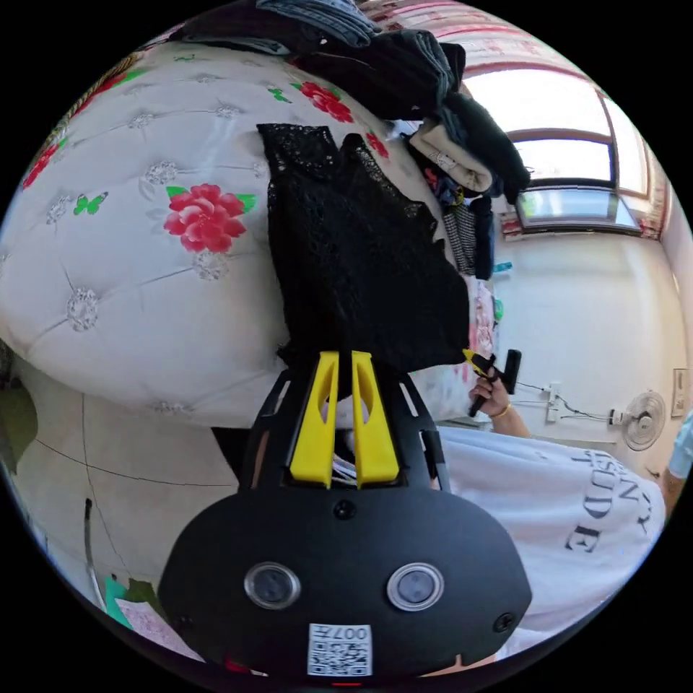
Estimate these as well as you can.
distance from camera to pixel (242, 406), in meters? around 0.177 m
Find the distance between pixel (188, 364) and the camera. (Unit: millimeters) around 137 mm
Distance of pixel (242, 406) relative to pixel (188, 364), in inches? around 2.6 in
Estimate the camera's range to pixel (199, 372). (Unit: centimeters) around 14.5 cm
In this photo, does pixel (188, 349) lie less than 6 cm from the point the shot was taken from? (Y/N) N
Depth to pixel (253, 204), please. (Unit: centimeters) around 16.5 cm
